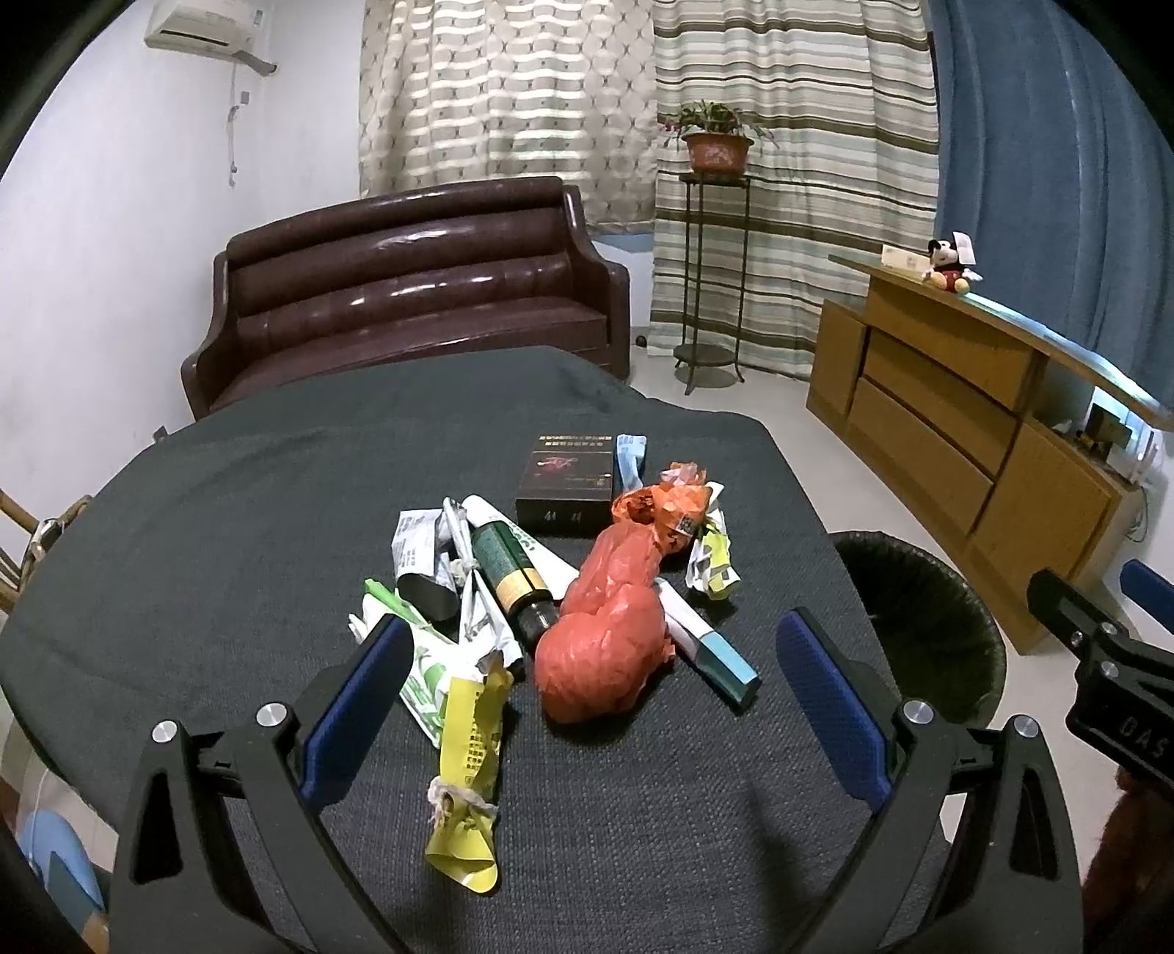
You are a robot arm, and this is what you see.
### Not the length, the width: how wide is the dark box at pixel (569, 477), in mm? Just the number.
56

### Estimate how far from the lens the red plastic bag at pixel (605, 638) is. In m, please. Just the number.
0.162

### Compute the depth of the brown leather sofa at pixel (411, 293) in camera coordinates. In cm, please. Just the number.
175.8

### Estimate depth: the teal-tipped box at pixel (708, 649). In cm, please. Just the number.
17.8

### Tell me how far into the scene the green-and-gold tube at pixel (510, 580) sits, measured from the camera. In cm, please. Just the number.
20.6

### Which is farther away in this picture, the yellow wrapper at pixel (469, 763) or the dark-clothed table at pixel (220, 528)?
dark-clothed table

